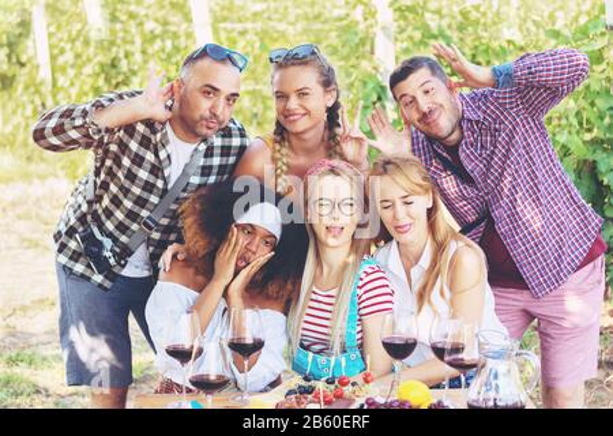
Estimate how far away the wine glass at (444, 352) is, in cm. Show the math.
Endpoints: (445, 320), (447, 405)
True size ~ 30.1 cm
Apparent size = sqrt((447 - 445)**2 + (405 - 320)**2) = 85 px
Focal length ~ 1130 px
Depth = focal length * true size / apparent size = 1130 * 30.1 / 85 = 400.2 cm
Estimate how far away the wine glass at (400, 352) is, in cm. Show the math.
Endpoints: (414, 337), (387, 399)
True size ~ 24.4 cm
Apparent size = sqrt((414 - 387)**2 + (399 - 337)**2) = 68 px
Depth = focal length * true size / apparent size = 1130 * 24.4 / 68 = 405.5 cm
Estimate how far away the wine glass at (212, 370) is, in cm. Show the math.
Endpoints: (219, 341), (207, 407)
True size ~ 23.5 cm
Apparent size = sqrt((219 - 207)**2 + (407 - 341)**2) = 67 px
Depth = focal length * true size / apparent size = 1130 * 23.5 / 67 = 396.3 cm
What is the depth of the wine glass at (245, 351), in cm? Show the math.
Endpoints: (245, 313), (235, 402)
True size ~ 33.2 cm
Apparent size = sqrt((245 - 235)**2 + (402 - 313)**2) = 90 px
Depth = focal length * true size / apparent size = 1130 * 33.2 / 90 = 416.8 cm
